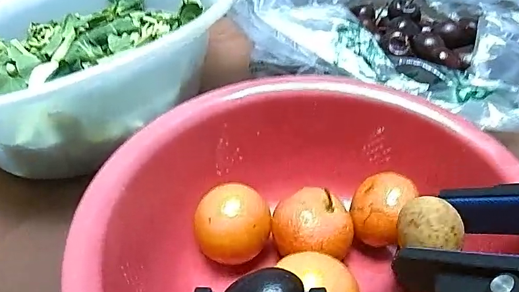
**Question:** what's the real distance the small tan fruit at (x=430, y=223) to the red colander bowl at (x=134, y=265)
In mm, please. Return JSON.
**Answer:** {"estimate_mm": 118}

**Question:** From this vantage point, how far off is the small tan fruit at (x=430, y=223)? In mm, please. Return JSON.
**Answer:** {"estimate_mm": 139}

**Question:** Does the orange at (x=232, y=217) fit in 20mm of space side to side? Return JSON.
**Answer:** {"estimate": false}

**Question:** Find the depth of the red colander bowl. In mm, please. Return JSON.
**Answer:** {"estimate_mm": 163}

